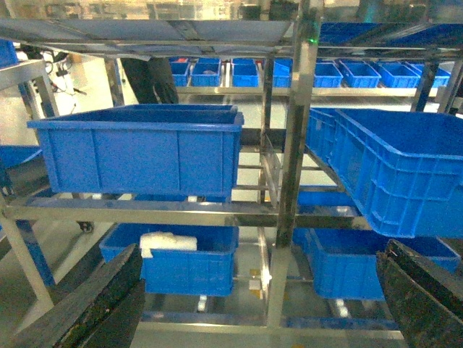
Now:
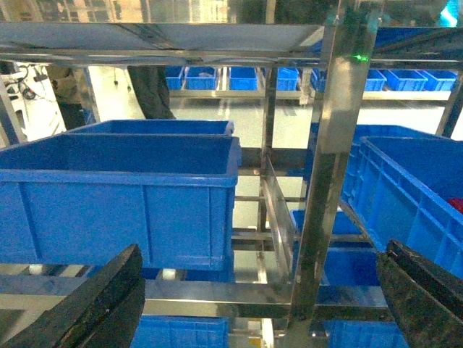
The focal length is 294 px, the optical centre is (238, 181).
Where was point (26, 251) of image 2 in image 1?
[92, 183]
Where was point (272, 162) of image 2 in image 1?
[270, 139]
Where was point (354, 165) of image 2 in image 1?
[332, 133]
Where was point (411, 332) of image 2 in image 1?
on the gripper
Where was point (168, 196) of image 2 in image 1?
[194, 139]
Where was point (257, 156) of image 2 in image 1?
[257, 136]
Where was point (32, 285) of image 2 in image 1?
[98, 204]
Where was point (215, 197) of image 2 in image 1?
[226, 139]
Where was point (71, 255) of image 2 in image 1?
[125, 185]
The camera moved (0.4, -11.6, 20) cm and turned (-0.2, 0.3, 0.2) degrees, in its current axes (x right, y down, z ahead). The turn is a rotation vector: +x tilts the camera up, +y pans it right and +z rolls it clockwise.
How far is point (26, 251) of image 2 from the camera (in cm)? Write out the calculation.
In image 1: (92, 183)
Lens distortion: small
Without the rotation = (92, 183) rotated by (0.2, -0.3, -0.2) degrees = (90, 182)
Parallax in y = 182 - 251 = -69 px
Pixels from centre = 182 - 181 = 1 px
Depth = (focal length * move down - pixels from centre * move ahead) / parallax = (294 * (-11.6) - 1 * 20) / (-69) = (-3410.4 - 20) / (-69) = -3430.4 / (-69) = 49.7 cm
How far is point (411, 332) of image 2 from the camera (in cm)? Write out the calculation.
In image 1: it moves with the camera, so can't triangulate
Depth: about 8.4 cm
